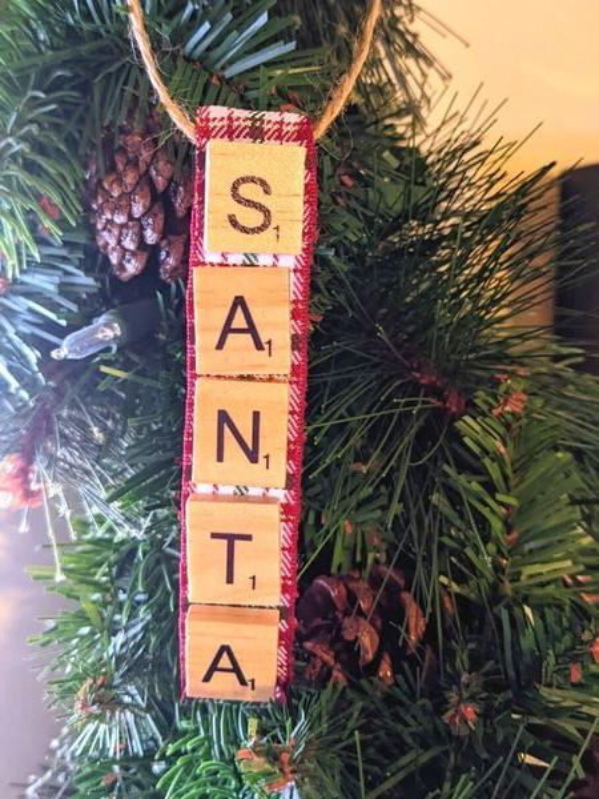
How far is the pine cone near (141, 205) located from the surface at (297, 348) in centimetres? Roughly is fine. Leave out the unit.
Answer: 4
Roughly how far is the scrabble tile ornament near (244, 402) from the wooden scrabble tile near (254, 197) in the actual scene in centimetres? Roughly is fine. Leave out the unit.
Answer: 4
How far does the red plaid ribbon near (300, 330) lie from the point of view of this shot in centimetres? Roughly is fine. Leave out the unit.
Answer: 22
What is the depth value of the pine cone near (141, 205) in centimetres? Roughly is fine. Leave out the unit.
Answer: 22
